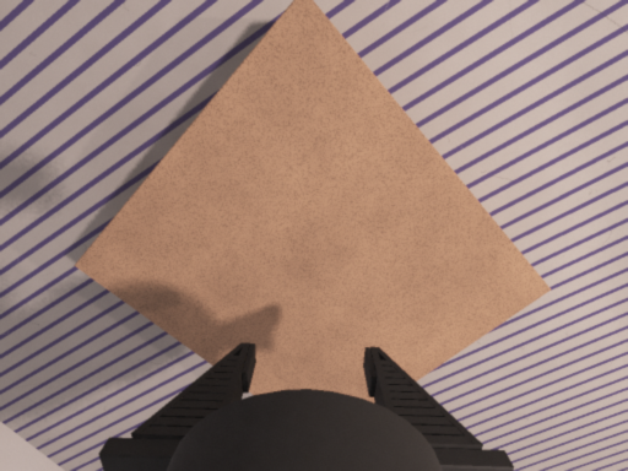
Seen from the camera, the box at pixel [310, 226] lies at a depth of 7.9 inches.
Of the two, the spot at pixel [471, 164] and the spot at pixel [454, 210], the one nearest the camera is the spot at pixel [454, 210].
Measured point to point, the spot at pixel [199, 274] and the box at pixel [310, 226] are 3.3 inches apart.
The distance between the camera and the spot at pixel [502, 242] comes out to 8.1 inches.
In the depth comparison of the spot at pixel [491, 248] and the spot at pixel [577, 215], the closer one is the spot at pixel [491, 248].
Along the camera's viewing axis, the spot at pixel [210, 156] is 7.3 inches out.
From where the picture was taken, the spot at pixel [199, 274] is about 8.4 inches away.
